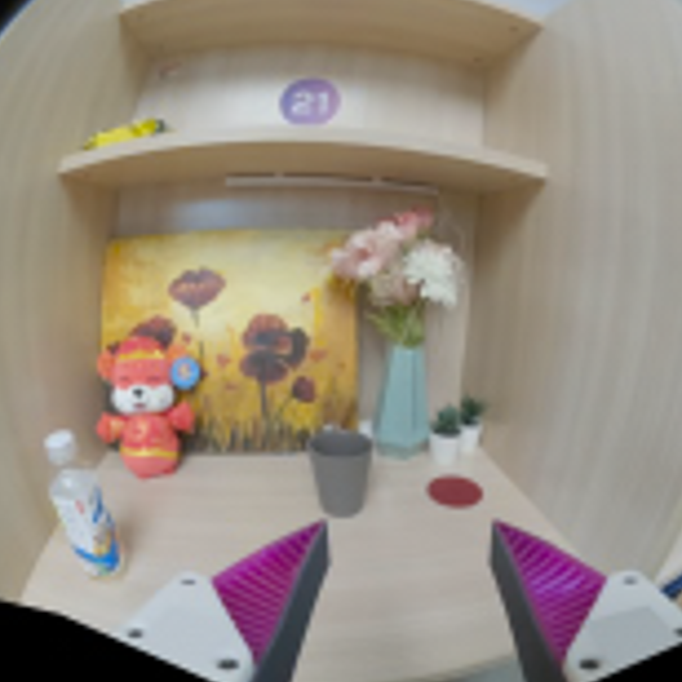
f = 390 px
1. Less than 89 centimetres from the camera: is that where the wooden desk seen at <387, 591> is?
Yes.
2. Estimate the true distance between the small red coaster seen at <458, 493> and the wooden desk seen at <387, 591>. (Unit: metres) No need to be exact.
0.23 metres.
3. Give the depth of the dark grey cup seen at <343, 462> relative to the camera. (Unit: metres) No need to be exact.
0.47 metres.
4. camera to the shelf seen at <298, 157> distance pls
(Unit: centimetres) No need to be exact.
53 centimetres.
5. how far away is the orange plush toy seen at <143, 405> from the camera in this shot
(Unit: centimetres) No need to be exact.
55 centimetres.
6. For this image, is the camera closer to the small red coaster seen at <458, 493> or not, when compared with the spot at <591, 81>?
No.
